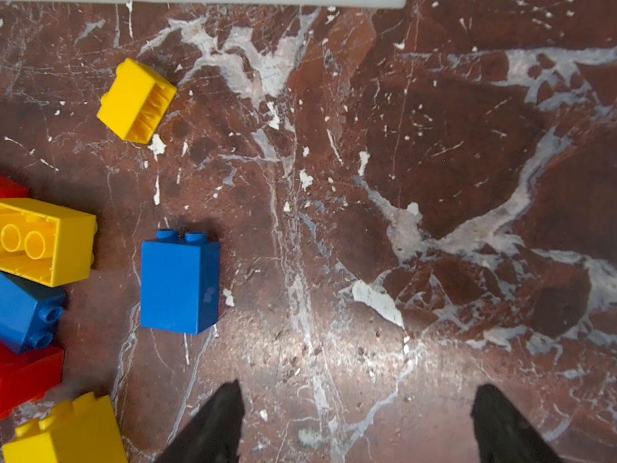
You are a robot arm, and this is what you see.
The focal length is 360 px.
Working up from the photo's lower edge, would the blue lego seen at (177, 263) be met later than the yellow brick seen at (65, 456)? Yes
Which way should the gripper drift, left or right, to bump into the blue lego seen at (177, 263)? Left
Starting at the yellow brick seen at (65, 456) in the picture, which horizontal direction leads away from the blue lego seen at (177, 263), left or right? Left
